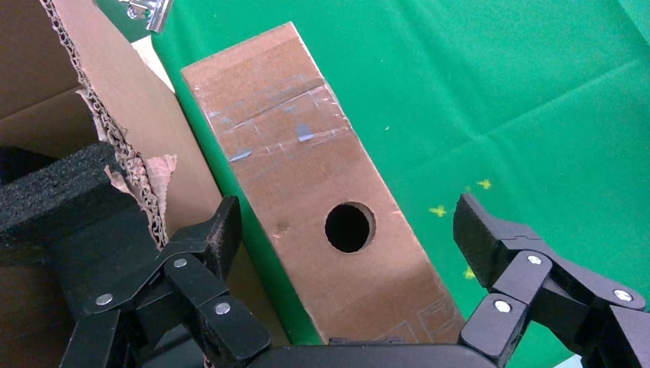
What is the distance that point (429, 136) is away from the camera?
388 millimetres

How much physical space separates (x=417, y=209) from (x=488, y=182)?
0.304 feet

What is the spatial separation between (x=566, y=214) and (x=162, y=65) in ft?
1.633

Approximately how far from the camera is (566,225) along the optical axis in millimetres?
395

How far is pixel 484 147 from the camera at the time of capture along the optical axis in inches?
15.48

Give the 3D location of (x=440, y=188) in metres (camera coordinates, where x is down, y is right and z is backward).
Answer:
(0.001, 0.133, -0.387)

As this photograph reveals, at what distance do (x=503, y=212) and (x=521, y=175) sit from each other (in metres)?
0.049

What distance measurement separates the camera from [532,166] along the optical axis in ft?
1.300

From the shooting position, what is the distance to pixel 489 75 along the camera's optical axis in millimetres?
397

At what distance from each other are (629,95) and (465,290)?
321 mm

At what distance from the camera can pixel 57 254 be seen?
1.254ft

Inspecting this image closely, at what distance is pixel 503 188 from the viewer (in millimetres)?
393

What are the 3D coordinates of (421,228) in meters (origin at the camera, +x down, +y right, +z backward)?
(0.047, 0.110, -0.382)

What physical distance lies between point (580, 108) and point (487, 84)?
12.3cm

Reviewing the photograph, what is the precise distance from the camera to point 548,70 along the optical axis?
1.328 ft

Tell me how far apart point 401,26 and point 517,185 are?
0.766ft

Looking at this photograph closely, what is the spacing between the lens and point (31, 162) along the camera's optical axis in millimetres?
349

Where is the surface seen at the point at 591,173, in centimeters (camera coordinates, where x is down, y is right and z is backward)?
(-1.8, 32.3, -40.2)
